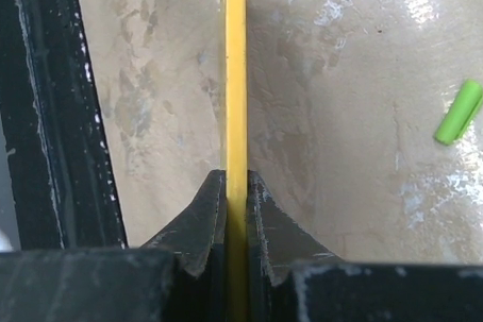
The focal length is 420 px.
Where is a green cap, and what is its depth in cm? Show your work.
Location: (459, 112)
Opposite edges: (443, 144), (478, 83)
Apparent size = √((478 - 443)² + (144 - 83)²) = 70 px
True size ≈ 4.2 cm
Depth = focal length × true size / apparent size = 420 × 4.2 / 70 = 25.2 cm
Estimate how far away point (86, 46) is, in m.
0.381
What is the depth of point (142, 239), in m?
0.347
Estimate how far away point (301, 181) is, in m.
0.299
